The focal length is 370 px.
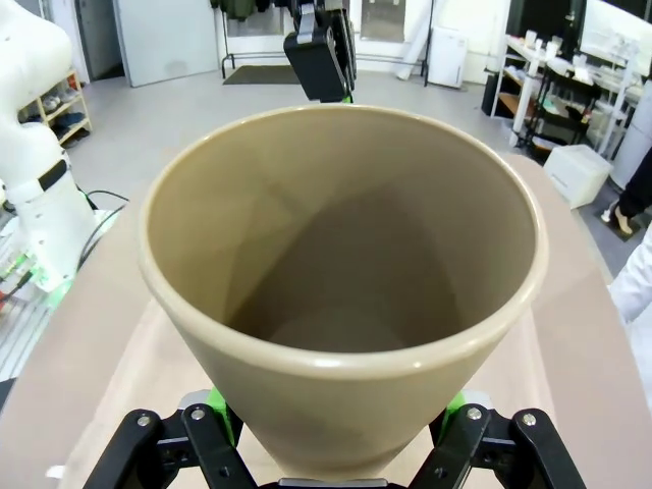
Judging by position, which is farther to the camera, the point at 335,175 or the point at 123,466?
the point at 335,175

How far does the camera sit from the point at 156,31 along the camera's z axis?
3028mm

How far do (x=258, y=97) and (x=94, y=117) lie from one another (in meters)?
1.643

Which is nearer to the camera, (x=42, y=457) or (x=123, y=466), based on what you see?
(x=123, y=466)

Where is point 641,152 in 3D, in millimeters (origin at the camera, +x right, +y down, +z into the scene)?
(2101, -682, 1790)

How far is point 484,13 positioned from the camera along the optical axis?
2753 mm

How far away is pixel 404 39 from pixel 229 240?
3.801 metres

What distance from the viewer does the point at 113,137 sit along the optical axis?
2505 millimetres

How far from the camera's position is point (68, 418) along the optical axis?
0.227 meters

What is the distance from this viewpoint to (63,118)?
2.400 m

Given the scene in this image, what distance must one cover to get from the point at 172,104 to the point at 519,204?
3.436 metres

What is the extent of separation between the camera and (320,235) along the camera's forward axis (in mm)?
139

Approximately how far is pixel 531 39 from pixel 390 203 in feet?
9.690

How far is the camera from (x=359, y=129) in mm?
118

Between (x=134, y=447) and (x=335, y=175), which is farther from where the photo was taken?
(x=335, y=175)

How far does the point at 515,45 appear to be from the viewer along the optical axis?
7.016ft

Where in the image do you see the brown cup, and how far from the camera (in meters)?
[341,276], 0.149 meters

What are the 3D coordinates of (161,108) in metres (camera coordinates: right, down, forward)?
(-1.495, -1.279, 2.860)
